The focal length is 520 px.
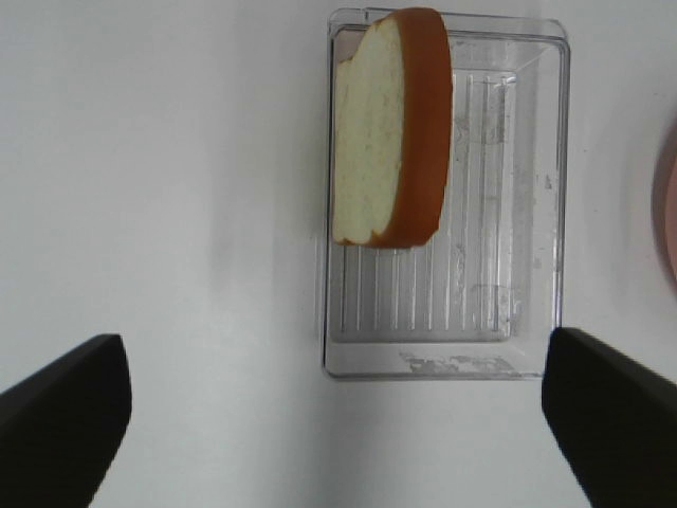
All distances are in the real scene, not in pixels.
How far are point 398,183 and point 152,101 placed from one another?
0.611 ft

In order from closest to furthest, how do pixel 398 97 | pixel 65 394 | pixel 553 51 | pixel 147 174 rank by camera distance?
pixel 65 394
pixel 398 97
pixel 553 51
pixel 147 174

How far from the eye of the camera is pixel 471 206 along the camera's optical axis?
13.30 inches

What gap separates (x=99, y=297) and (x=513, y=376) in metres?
0.260

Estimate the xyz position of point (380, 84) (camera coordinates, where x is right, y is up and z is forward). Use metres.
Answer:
(0.019, 0.062, 0.220)

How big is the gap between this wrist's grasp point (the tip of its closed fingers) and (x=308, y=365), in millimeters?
215

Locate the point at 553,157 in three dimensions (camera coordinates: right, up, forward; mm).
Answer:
(125, 42, 301)

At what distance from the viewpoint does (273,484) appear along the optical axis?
32.8 centimetres

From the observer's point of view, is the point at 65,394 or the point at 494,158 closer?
the point at 65,394

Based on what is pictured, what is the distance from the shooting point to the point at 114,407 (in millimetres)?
112

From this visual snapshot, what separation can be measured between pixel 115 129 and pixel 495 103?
0.236 metres

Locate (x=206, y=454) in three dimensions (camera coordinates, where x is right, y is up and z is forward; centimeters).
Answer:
(-7.9, -13.7, 32.3)

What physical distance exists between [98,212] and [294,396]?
16.3 centimetres

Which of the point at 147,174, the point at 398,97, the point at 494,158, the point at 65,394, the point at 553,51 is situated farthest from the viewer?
the point at 494,158

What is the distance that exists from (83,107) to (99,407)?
9.95 inches

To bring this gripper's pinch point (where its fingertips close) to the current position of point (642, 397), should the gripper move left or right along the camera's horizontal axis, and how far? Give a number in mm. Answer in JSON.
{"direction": "right", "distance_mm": 51}

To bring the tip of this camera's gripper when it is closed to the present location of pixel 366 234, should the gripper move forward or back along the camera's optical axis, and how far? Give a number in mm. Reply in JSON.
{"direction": "forward", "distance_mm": 117}

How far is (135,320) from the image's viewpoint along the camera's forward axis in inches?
12.45

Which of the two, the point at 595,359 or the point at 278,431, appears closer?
the point at 595,359

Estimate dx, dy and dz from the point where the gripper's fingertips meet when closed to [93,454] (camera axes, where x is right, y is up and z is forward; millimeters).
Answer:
(-48, -12, -17)

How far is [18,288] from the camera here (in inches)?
12.15

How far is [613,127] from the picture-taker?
34.8 cm

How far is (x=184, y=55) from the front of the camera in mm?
316

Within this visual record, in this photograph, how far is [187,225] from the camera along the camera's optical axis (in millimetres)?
318

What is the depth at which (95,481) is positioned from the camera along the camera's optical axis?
0.105 meters

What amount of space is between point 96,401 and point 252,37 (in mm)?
264

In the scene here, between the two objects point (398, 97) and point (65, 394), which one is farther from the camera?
point (398, 97)
